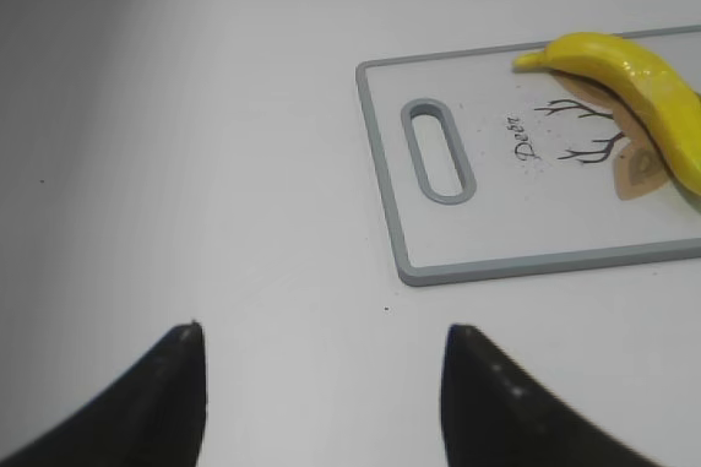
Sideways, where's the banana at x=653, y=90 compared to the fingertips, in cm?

Right 24.2 cm

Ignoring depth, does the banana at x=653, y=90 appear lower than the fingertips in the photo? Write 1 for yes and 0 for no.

0

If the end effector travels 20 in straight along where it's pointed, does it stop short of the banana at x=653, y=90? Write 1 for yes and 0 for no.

0

